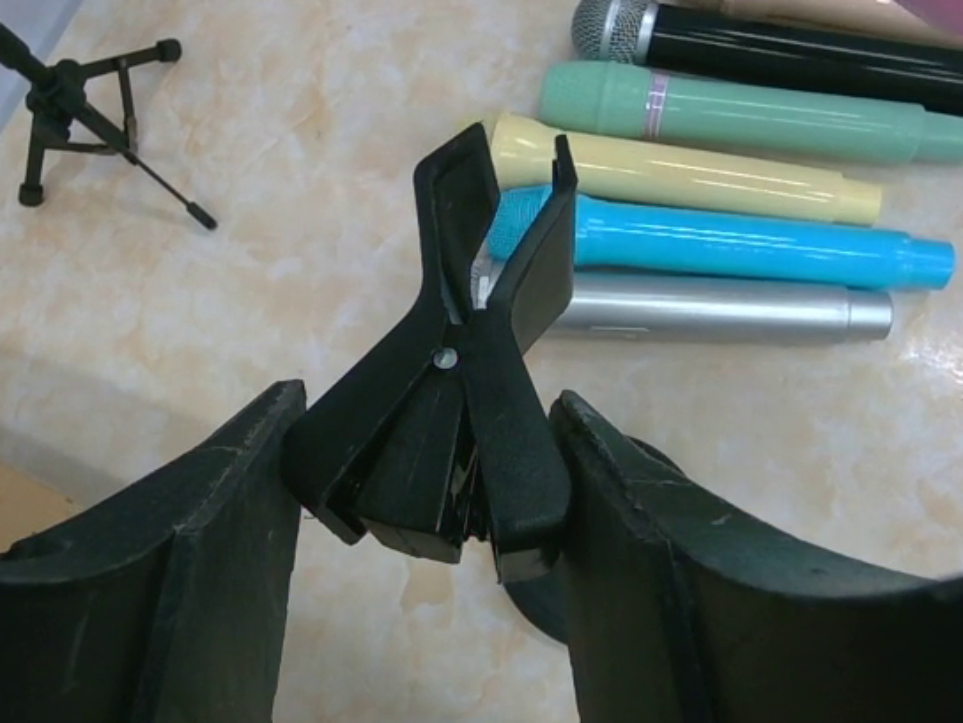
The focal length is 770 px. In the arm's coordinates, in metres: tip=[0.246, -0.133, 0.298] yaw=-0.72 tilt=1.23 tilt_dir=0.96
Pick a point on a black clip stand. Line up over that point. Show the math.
Black clip stand: at (423, 459)
Where the gripper would land: (423, 409)
Gap right in the picture ≈ 0.008 m
Gap up in the picture ≈ -0.014 m
Picture right, in the arm's axes = (cos(yaw), sin(yaw)) = (cos(-0.72), sin(-0.72)) = (0.752, -0.659)
Picture up, in the arm's axes = (-sin(yaw), cos(yaw)) = (0.659, 0.752)
Move = gap right · picture right + gap up · picture up = 0.008 · (0.752, -0.659) + (-0.014) · (0.659, 0.752) = (-0.003, -0.016) m
Goal = tip + move = (0.246, -0.133) + (-0.003, -0.016) = (0.243, -0.149) m
Distance to move = √((-0.003)² + (-0.016)²) = 0.016 m
Lined up before the move (within 0.02 m)? 0.016 < 0.02, so yes
